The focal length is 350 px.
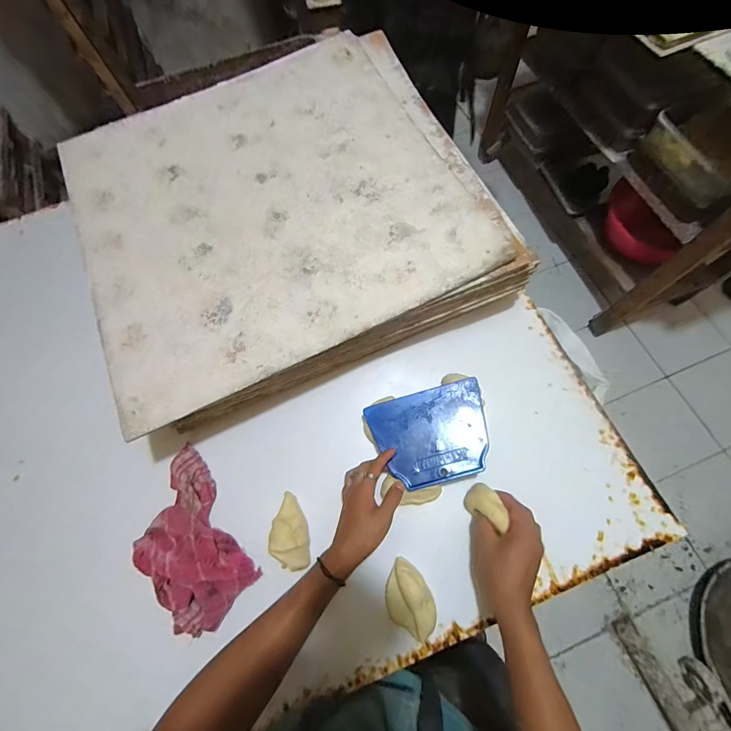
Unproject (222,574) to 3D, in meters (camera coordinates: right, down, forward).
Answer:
(-0.187, 0.273, 0.453)

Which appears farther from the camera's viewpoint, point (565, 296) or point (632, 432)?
point (565, 296)

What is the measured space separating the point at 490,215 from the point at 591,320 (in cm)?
111.9

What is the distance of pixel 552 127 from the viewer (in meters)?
1.313

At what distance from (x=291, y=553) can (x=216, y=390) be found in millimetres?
239

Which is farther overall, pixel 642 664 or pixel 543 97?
pixel 543 97

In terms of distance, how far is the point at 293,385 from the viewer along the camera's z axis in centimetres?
56.3

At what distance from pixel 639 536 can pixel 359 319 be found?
0.477 meters

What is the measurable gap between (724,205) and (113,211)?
1343 mm

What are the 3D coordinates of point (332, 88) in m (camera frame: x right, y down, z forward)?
(-0.060, -0.504, 0.630)

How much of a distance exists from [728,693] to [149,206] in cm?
179.6

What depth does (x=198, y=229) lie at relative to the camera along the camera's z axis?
1.804ft

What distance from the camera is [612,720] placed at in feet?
3.259

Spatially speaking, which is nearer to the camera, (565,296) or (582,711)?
(582,711)

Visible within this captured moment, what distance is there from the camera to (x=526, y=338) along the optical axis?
0.572m

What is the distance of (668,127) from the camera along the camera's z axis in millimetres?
938

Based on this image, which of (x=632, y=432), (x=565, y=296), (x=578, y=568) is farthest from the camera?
(x=565, y=296)

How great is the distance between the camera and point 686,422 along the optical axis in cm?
122.0

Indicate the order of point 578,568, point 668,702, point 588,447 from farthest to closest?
point 668,702 → point 588,447 → point 578,568

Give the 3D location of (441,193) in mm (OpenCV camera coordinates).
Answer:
(118, -268, 539)

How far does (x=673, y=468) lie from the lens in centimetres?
120.2

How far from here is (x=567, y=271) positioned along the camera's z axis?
1.453m

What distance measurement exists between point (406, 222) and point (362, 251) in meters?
0.082
